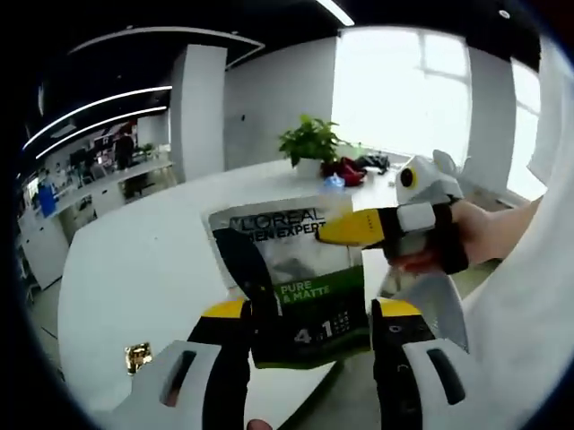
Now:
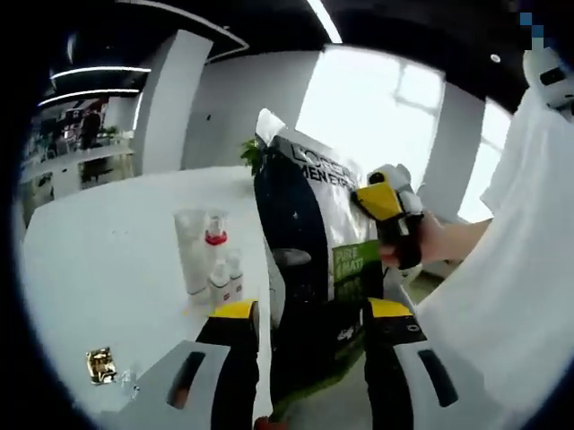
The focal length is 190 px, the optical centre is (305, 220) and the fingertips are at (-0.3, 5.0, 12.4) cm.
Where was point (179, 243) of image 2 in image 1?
[211, 242]
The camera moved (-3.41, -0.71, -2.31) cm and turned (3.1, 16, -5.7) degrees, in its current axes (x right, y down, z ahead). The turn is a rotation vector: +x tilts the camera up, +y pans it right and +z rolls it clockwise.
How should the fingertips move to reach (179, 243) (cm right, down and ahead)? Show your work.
Same point in image 1: (211, 242)
Lens distortion: too large to triangulate
Depth by eye ≈ 23.1 cm
Right of the camera ≈ -18.2 cm
Down from the camera ≈ 3.3 cm
Offset = (right, down, depth) − fingertips = (-18.2, 3.3, 23.1) − (-0.3, 5.0, 12.4) = (-17.9, -1.7, 10.7) cm
Would the fingertips close on that exact spot? no
